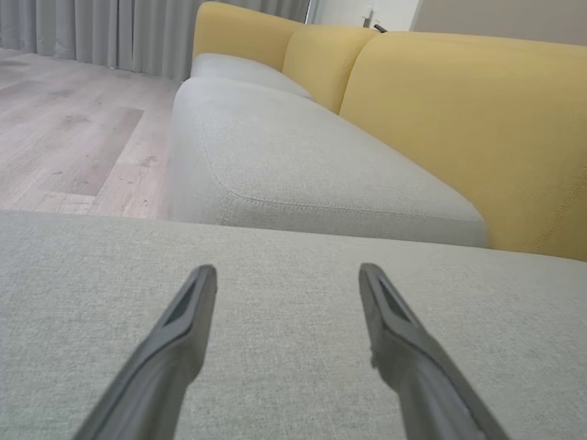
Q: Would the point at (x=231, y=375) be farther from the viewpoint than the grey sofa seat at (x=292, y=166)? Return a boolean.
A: False
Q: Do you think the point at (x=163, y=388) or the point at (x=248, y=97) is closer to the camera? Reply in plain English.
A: The point at (x=163, y=388) sits closer.
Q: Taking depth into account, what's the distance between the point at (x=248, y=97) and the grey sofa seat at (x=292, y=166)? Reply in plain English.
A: They're about 53.3 cm apart.
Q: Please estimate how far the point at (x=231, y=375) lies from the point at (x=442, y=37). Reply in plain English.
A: 119.8 cm
